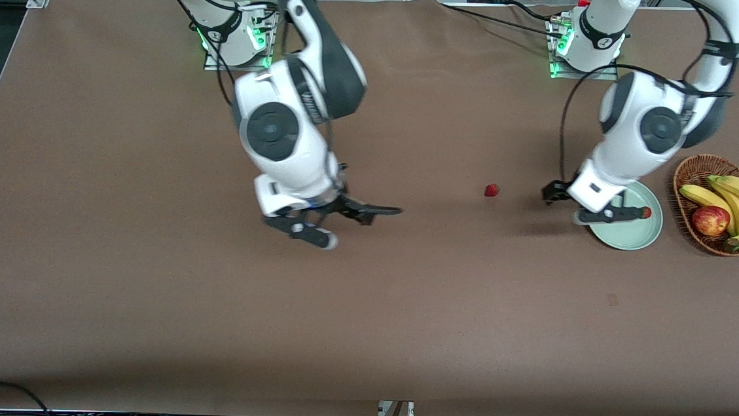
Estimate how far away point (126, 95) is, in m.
1.232
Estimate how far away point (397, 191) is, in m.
1.132
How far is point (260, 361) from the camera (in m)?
0.995
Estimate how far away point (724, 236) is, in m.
1.065
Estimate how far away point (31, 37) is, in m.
1.291
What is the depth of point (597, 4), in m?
1.073
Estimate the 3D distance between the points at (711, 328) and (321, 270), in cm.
95.2
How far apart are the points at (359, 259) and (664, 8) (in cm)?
121.1
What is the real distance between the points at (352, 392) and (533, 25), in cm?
114.7
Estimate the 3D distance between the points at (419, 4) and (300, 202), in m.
0.948
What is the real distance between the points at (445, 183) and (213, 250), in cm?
62.2
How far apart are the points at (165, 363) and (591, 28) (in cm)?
135.0
